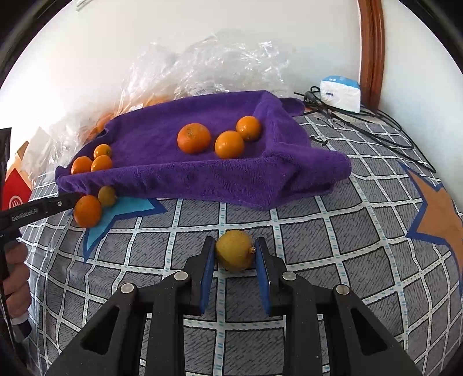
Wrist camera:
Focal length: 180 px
(1) Quick one: depth of the small greenish-yellow fruit at (x=235, y=250)?
Solution: Approx. 104 millimeters.
(2) Determine the physical width of the small greenish-yellow fruit at (x=235, y=250).
Solution: Approx. 23 millimeters.
(3) Estimate the distance from the camera to the purple towel.
Solution: Approx. 131 millimeters.
(4) camera to the small yellow fruit at (x=106, y=195) distance pls
Solution: Approx. 163 millimeters.
